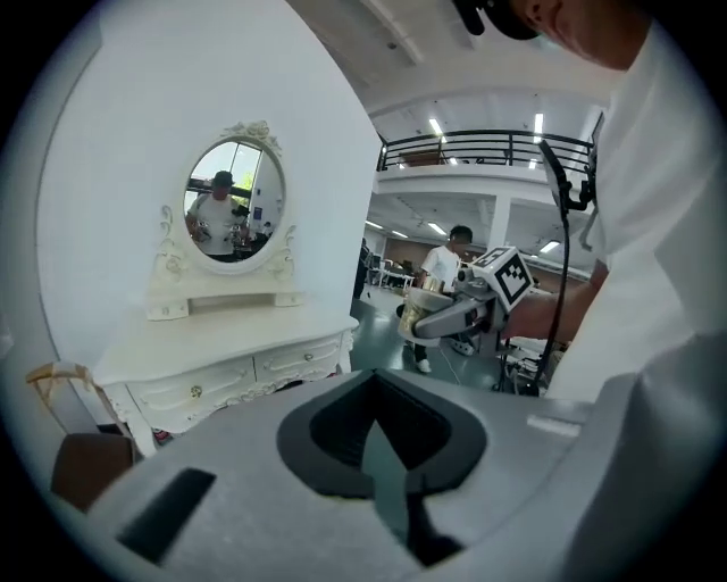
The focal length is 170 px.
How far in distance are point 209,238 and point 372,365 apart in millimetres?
1583

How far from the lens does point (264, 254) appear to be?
84.3 cm

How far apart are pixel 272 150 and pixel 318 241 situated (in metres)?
0.626

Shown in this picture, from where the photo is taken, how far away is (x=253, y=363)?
18.54 inches

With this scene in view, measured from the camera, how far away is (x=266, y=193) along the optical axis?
798 mm

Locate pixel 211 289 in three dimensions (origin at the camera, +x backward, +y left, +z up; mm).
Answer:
(-654, 731, 2)

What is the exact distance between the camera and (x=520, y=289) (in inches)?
7.43

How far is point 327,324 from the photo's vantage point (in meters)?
0.763

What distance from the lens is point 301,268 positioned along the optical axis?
1077 millimetres

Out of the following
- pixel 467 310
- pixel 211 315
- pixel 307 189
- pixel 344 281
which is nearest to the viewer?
pixel 467 310

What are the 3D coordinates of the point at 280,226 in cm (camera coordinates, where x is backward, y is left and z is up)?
(-86.9, 47.9, 35.3)

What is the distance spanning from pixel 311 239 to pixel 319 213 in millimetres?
189

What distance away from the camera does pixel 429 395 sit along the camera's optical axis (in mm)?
73

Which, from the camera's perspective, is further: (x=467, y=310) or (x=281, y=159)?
(x=281, y=159)

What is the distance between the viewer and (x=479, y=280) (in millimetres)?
219

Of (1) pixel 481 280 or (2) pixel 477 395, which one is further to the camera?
(1) pixel 481 280

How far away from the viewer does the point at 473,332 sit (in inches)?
9.01

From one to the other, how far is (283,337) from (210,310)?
41.3 cm

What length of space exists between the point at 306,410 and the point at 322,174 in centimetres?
128.4

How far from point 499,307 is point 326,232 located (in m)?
1.156

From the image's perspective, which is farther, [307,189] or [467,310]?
[307,189]

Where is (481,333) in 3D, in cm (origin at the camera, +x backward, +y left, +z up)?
(-22.0, -16.9, -6.5)

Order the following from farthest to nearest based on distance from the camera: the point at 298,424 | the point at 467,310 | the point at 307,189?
the point at 307,189, the point at 467,310, the point at 298,424
